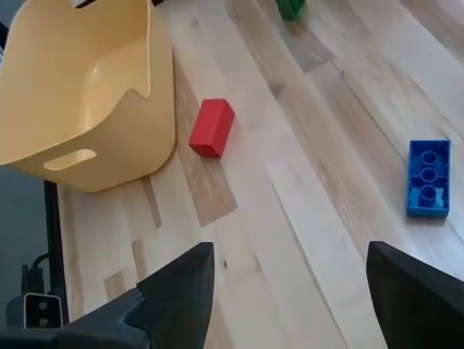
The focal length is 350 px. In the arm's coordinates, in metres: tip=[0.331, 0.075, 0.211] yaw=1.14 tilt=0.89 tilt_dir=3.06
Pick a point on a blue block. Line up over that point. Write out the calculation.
Blue block: at (430, 152)
Going straight down, the gripper lands at: (370, 328)
Offset right in the picture ≈ 0.072 m
Offset up in the picture ≈ 0.136 m
Picture right, in the arm's axes = (cos(yaw), sin(yaw)) = (cos(1.14), sin(1.14)) = (0.418, 0.909)
Picture up, in the arm's axes = (-sin(yaw), cos(yaw)) = (-0.909, 0.418)
Move = offset right × picture right + offset up × picture up = 0.072 × (0.418, 0.909) + 0.136 × (-0.909, 0.418) = (-0.094, 0.122) m
Goal = tip + move = (0.331, 0.075) + (-0.094, 0.122) = (0.237, 0.197) m
Length of the move = √((-0.094)² + 0.122²) = 0.154 m
Lined up before moving (within 0.02 m)? 0.154 ≥ 0.02, so no
